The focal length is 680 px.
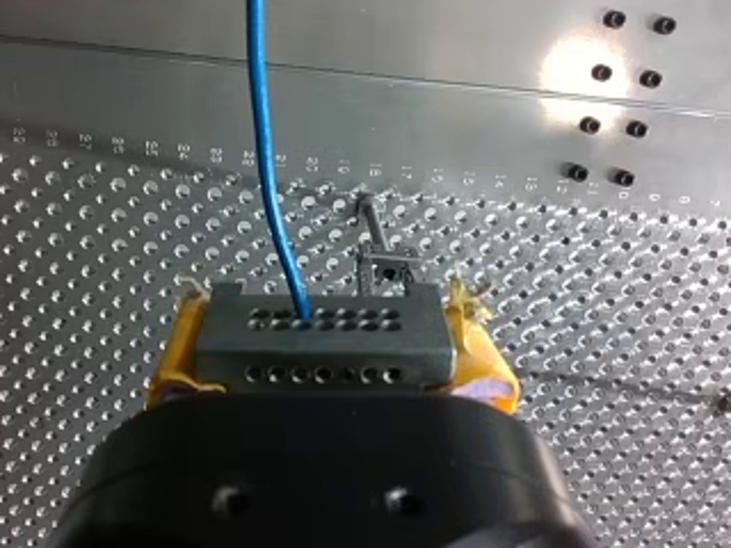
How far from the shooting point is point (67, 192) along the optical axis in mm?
420

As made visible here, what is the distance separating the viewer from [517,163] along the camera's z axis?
437 millimetres

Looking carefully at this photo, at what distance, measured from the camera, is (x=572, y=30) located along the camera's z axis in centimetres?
41.1

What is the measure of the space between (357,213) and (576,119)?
0.14 metres

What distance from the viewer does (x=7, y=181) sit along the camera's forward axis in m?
0.41

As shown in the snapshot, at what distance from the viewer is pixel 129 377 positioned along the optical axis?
46.3cm

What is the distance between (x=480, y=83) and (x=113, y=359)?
0.30m

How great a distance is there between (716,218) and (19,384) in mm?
479

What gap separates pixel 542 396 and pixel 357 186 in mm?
205

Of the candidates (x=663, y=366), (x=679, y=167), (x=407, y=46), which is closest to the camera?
(x=407, y=46)

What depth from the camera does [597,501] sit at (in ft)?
1.76

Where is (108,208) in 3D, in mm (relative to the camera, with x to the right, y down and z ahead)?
(-163, -41, 425)

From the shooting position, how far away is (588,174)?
1.454ft

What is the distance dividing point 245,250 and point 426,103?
0.15 m

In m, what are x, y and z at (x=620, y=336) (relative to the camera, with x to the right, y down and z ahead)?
(0.175, 0.043, 0.486)

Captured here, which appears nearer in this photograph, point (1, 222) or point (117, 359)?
point (1, 222)

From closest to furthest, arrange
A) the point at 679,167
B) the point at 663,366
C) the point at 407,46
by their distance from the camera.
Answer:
the point at 407,46 < the point at 679,167 < the point at 663,366

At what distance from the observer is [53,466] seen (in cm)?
48.9

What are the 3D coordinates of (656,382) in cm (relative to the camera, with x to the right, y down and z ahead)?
(20.6, 7.7, 50.2)

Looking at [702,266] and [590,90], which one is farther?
[702,266]

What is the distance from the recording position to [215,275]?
1.457ft

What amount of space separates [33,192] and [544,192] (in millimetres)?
323

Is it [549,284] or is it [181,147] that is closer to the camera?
[181,147]
